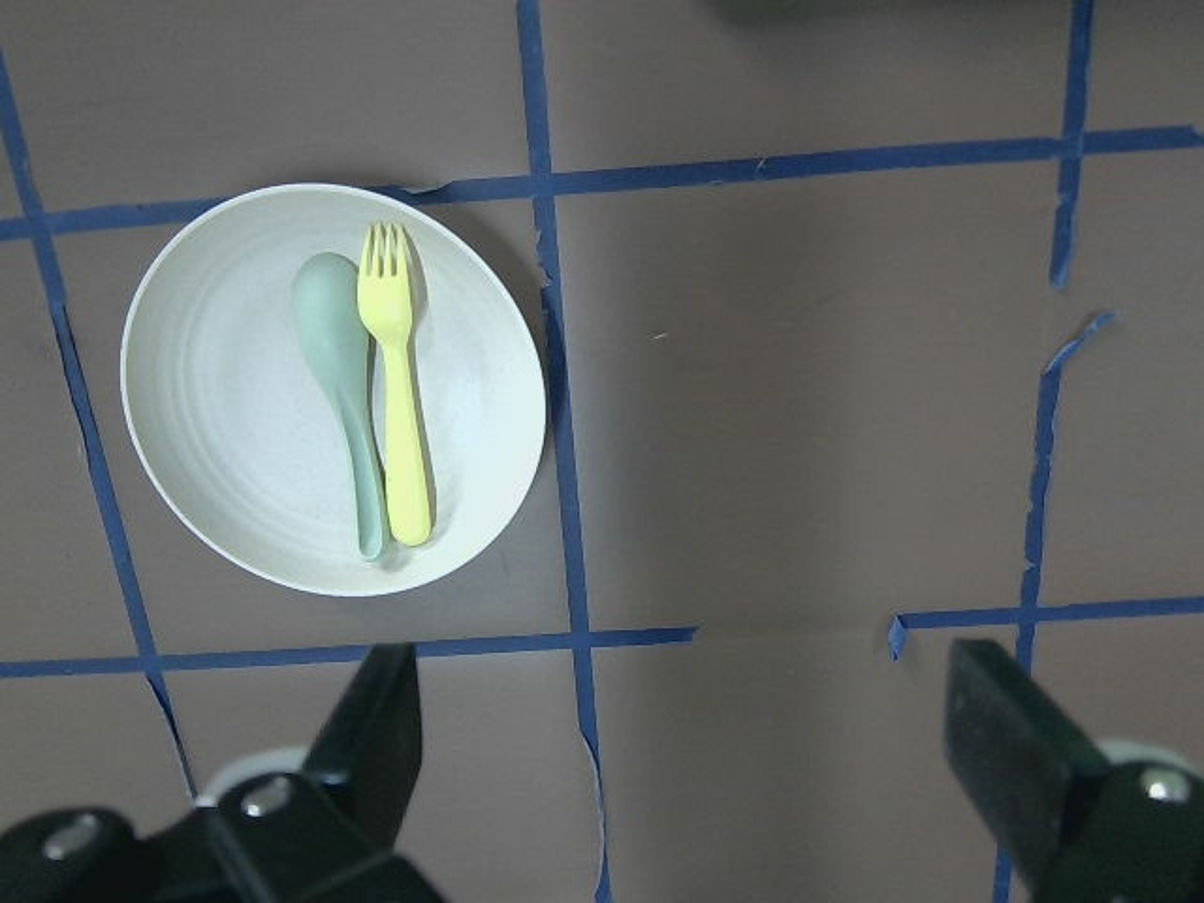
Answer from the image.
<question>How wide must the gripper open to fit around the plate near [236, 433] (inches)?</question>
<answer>7.7 in</answer>
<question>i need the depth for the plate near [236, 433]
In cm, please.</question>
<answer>43.7 cm</answer>
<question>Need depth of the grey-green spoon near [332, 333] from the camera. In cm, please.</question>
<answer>41.0 cm</answer>
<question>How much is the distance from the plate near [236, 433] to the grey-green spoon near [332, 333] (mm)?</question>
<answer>78 mm</answer>
